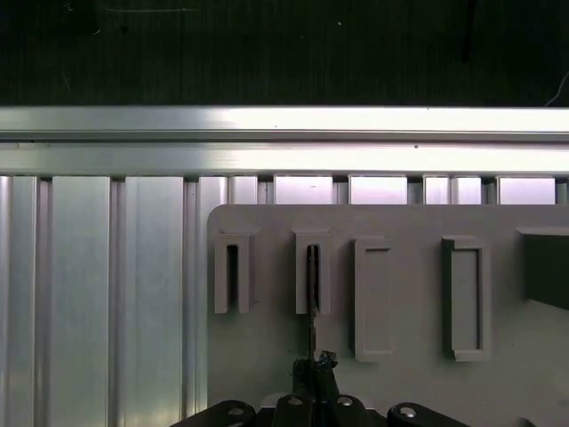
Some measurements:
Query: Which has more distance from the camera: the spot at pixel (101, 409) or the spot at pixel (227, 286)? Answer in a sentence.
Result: The spot at pixel (101, 409), it's more distant.
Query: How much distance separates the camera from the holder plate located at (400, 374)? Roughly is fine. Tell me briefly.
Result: Around 7 in.
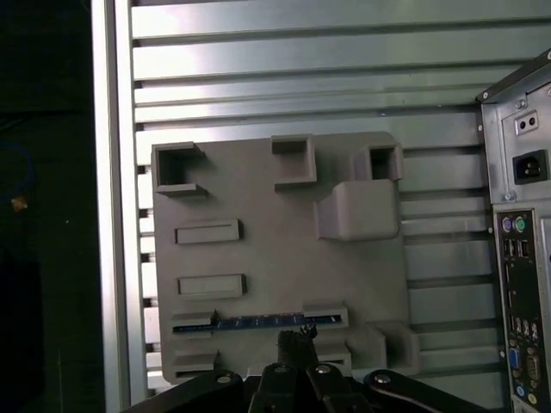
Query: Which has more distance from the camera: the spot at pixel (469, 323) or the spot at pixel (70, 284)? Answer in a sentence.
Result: The spot at pixel (70, 284), it's more distant.
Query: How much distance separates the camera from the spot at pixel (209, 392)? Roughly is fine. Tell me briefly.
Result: Around 4 in.
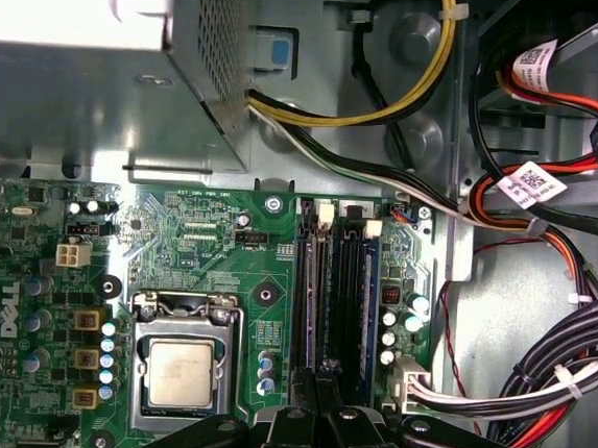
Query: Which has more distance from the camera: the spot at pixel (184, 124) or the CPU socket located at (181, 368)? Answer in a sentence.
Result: The CPU socket located at (181, 368), it's more distant.
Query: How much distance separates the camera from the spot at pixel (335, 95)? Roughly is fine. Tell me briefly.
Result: Around 8 in.
